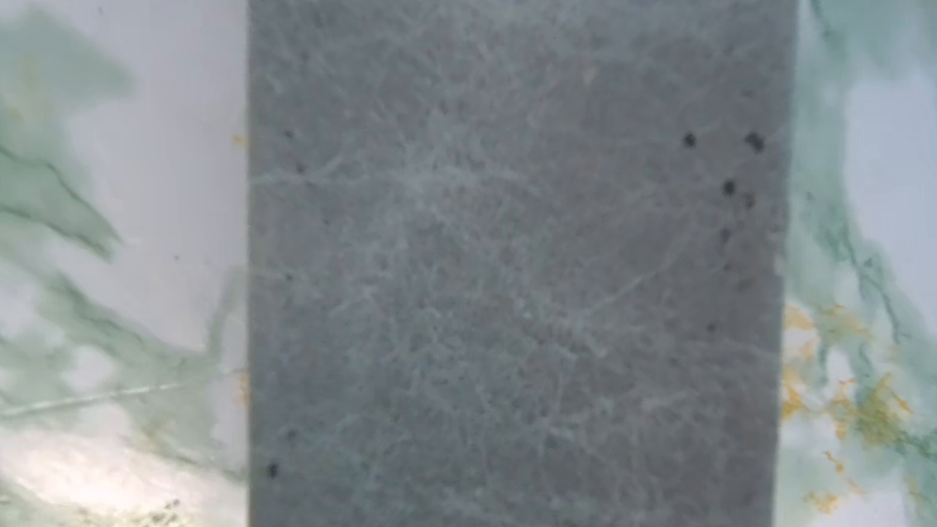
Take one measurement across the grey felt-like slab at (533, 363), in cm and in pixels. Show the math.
Real size ≈ 6.3 cm
Edge pixels: (250, 363), (778, 364)
Apparent size = √((778 − 250)² + (364 − 363)²) = 528 px
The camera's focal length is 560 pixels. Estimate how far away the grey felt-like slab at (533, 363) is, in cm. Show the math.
Depth = focal length × real size / apparent size = 560 × 6.3 / 528 = 6.7 cm
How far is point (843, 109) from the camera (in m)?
0.138
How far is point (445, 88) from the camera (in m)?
0.062
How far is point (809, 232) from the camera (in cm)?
14.4
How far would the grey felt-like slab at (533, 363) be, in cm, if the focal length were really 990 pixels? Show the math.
Depth = focal length × real size / apparent size = 990 × 6.3 / 528 = 11.8 cm
